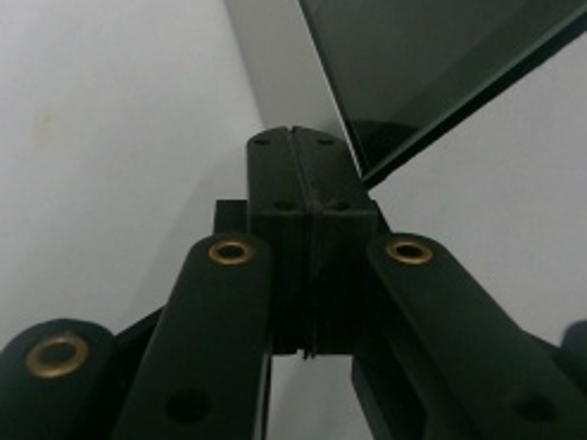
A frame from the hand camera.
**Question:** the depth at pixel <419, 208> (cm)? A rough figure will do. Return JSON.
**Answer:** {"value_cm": 12}

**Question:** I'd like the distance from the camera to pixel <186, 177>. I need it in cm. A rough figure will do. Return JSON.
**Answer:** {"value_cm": 12}

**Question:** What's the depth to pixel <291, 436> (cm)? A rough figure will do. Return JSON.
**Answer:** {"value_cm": 10}

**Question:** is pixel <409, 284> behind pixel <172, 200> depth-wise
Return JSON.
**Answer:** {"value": false}

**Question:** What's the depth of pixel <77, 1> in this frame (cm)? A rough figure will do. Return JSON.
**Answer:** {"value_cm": 13}

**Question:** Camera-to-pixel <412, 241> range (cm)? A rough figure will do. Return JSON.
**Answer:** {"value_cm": 8}

